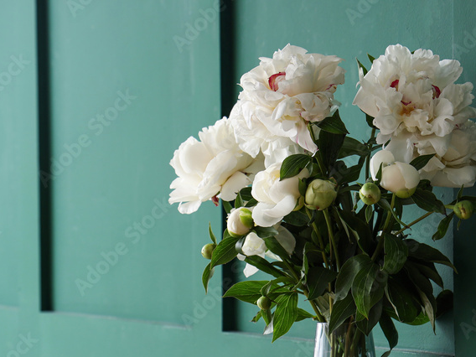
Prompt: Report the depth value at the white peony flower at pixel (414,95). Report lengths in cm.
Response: I'd estimate 178 centimeters.

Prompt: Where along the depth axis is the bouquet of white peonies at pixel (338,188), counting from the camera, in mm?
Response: Looks like 1876 millimeters.

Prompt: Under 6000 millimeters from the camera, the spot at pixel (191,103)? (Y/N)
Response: Y

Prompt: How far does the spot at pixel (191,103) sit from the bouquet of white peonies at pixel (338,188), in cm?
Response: Around 71 centimeters, point to point.

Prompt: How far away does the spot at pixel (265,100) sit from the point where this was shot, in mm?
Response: Maybe 1786 millimeters.

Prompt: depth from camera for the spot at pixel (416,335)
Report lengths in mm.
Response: Its depth is about 2085 millimeters.

